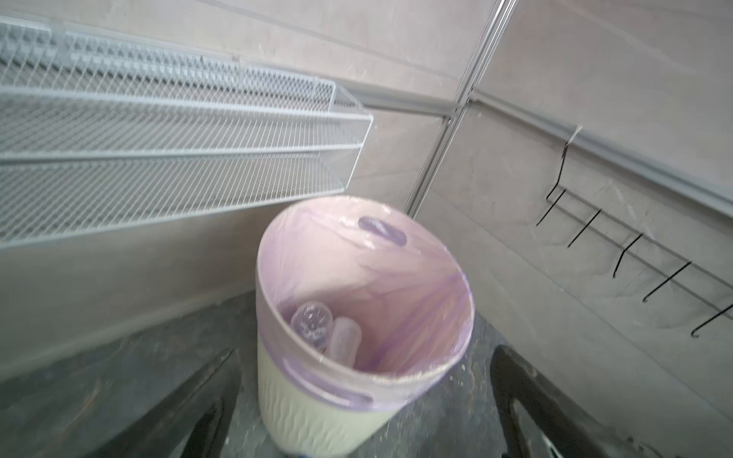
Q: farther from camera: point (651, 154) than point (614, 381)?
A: no
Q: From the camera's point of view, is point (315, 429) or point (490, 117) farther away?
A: point (490, 117)
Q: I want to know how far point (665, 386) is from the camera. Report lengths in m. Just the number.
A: 0.529
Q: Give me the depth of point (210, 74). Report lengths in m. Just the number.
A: 0.312
